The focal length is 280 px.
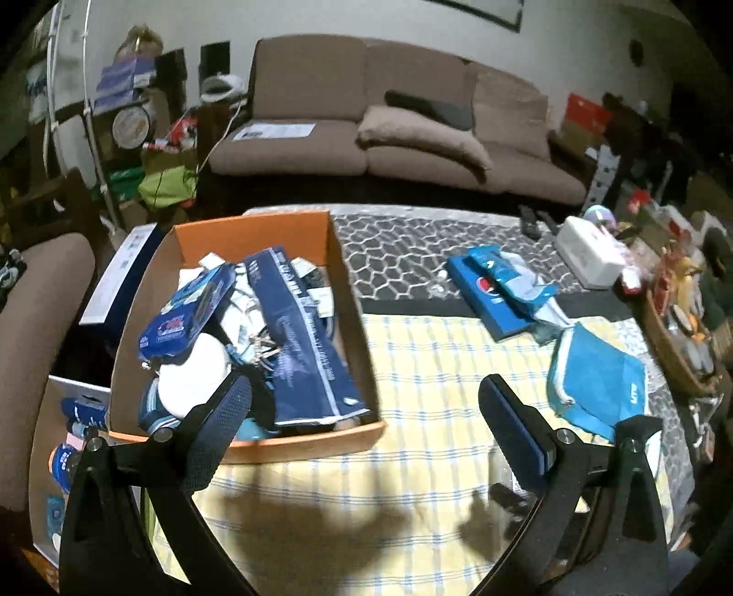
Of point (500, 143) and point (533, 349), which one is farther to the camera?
point (500, 143)

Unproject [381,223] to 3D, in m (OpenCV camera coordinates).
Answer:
(0.035, -0.144, 0.550)

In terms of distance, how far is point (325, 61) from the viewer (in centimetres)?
109.1

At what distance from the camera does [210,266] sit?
1.039 ft

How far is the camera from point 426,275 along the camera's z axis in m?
0.46

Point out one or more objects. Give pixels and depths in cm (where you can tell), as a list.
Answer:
- orange box [298,442]: 17.7 cm
- blue Pepsi box [489,294]: 40.2 cm
- blue mesh pouch [595,380]
- wicker basket [673,352]
- white tissue box [590,257]: 46.5 cm

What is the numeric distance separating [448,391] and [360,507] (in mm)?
166

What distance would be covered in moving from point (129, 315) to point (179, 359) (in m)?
0.09

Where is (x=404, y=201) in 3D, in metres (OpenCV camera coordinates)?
(0.164, -0.379, 1.092)

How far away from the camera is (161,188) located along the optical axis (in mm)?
904

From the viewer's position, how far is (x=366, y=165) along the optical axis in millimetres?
969

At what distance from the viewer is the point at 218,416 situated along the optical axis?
0.08 m

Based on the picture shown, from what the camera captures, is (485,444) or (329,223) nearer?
(485,444)

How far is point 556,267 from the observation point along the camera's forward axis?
530 millimetres

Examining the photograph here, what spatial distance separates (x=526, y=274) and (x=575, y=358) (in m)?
0.20

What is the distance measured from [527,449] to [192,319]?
0.25 m

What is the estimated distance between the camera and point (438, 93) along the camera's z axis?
48.90 inches

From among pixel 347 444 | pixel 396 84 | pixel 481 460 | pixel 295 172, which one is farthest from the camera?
pixel 396 84
